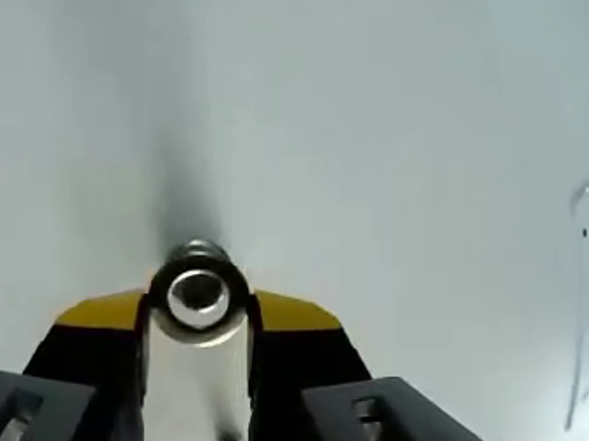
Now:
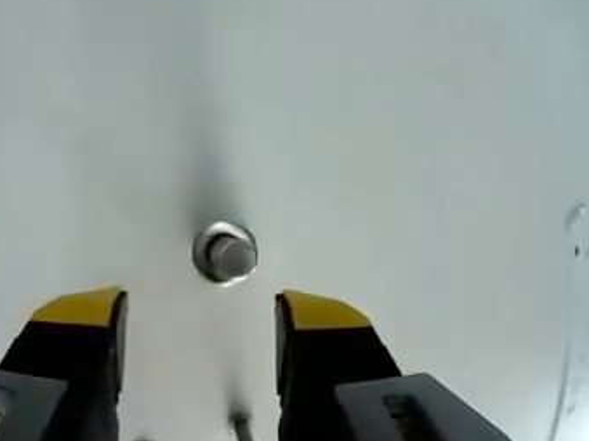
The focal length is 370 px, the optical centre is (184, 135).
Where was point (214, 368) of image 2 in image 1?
[200, 388]
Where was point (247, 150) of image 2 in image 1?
[221, 153]
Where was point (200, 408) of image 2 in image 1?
[189, 429]
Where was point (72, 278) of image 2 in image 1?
[44, 300]
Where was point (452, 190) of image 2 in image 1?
[449, 181]
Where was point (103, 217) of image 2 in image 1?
[71, 235]
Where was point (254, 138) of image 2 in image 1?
[228, 140]
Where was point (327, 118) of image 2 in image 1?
[307, 113]
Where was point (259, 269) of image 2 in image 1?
hidden
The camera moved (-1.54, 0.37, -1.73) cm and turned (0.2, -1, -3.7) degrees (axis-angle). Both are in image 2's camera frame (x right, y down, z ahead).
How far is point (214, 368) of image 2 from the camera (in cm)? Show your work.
Same point in image 1: (200, 388)
Lens distortion: too large to triangulate
Depth ≈ 19.2 cm
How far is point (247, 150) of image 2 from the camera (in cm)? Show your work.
Same point in image 1: (221, 153)
Lens distortion: small
With the camera's turn undone = (221, 153) rotated by (-0.2, 1, 3.7) degrees = (226, 157)
Disparity in x = 226 - 247 = -21 px
Pixels from centre = 226 - 184 = 42 px
Depth = (focal length · move right - pixels from centre · move ahead) / disparity = (370 · (-1.54) - 42 · (-1.73)) / (-21) = (-569.8 - (-72.66)) / (-21) = -497.14 / (-21) = 23.7 cm
